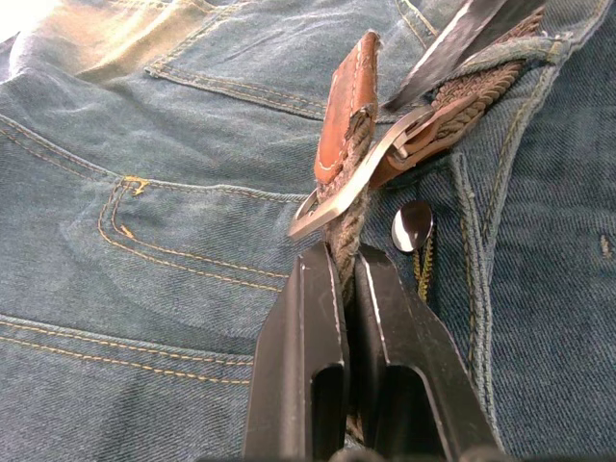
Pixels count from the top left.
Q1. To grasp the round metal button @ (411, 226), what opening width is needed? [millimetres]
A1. Close to 12 millimetres.

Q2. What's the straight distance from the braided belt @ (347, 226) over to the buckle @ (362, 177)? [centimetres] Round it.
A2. I get 1 centimetre.

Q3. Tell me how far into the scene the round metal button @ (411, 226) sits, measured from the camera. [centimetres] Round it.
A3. Maybe 12 centimetres.

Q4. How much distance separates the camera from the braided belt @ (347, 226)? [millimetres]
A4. About 84 millimetres.

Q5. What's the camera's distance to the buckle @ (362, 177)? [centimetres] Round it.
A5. Around 9 centimetres.

